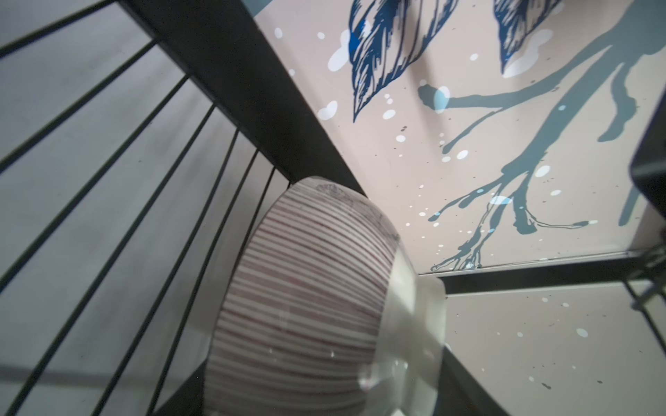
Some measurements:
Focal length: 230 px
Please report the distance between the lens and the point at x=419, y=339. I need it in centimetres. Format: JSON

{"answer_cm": 7.2}

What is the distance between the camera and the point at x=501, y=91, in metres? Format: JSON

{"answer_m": 0.258}

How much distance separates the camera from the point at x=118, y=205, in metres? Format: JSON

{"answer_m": 0.104}

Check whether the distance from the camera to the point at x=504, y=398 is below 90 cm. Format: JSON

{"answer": true}

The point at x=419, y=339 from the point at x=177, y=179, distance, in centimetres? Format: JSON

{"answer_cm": 13.7}

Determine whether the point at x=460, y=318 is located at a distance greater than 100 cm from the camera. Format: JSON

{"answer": false}

